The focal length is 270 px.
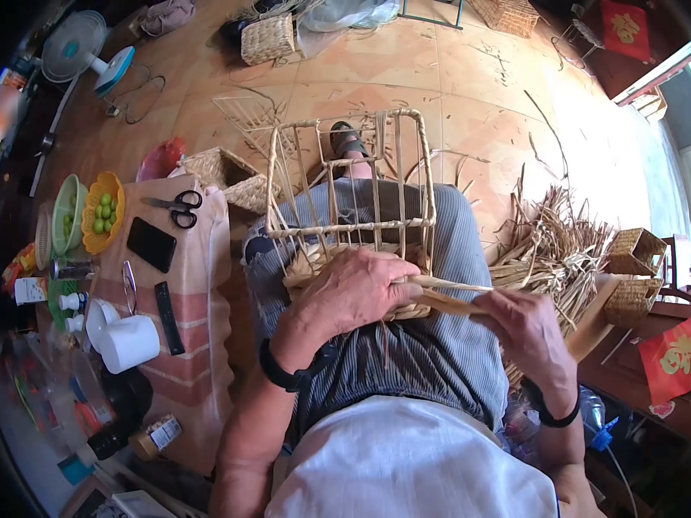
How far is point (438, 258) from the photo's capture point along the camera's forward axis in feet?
1.314

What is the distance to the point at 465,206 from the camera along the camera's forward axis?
0.409 m

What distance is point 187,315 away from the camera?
45.7 cm

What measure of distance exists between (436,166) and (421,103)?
0.273 metres

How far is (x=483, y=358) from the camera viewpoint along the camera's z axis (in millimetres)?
374

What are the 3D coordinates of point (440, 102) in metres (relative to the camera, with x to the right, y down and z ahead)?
(0.361, -0.616, 0.854)

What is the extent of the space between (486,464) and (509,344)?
0.461 feet

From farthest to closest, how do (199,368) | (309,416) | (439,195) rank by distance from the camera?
(199,368) → (439,195) → (309,416)

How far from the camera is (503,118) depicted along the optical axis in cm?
82.9

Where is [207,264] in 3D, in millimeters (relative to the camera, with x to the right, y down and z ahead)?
(-305, 10, 529)

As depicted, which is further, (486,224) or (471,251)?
(486,224)

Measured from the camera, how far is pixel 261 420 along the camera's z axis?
0.257m

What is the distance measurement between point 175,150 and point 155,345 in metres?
0.606

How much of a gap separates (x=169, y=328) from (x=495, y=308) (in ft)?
1.803

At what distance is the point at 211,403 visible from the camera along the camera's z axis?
0.511 m

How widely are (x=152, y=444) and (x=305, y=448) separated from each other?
0.366 metres

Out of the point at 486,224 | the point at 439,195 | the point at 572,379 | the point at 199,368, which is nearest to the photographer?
the point at 572,379

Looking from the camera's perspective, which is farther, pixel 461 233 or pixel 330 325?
pixel 461 233

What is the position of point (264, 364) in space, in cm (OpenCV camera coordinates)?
(-9.4, 12.0, 27.8)

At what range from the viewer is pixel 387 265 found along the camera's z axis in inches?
11.32

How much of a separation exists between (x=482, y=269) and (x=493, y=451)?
286 mm

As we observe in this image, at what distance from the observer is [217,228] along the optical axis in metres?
0.553

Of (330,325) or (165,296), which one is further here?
(165,296)
